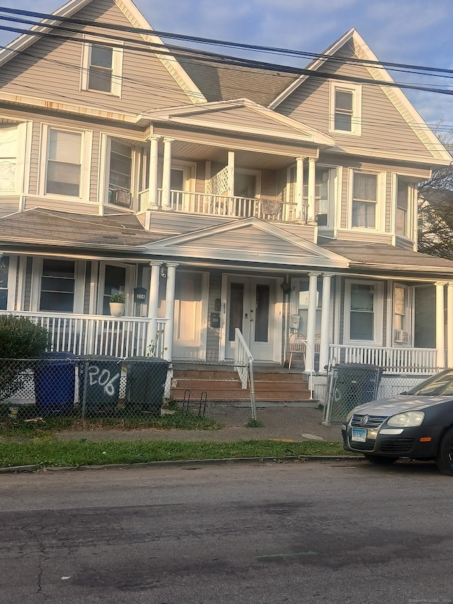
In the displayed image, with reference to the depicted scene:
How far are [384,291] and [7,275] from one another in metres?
10.4

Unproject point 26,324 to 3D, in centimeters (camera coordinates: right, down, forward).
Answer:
(-360, 41, 1127)

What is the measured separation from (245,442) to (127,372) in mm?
2790

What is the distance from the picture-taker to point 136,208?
1664 cm

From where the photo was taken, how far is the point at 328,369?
13102 millimetres

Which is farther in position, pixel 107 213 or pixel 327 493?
pixel 107 213

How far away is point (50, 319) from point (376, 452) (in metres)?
8.84

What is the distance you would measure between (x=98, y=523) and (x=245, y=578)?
188 centimetres

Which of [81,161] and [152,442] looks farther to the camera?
[81,161]

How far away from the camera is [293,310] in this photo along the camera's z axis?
17.4 m

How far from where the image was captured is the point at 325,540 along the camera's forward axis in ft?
17.7

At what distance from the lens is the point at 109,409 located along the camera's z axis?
11539 mm

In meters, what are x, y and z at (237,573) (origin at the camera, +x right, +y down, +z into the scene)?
(0.08, 1.98, 4.57)

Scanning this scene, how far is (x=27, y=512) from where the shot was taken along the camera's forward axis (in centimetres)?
613

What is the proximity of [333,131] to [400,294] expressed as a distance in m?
5.18

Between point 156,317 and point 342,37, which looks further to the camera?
point 342,37

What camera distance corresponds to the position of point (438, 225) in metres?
27.5

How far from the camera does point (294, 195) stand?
17.0 meters

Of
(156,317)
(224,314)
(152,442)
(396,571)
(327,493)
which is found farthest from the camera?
(224,314)

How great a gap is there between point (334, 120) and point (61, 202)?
27.4ft

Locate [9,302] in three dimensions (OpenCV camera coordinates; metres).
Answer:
(-5.15, 0.02, 14.84)

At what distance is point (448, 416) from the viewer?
847 centimetres

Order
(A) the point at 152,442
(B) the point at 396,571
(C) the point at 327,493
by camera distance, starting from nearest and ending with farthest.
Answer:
(B) the point at 396,571 → (C) the point at 327,493 → (A) the point at 152,442
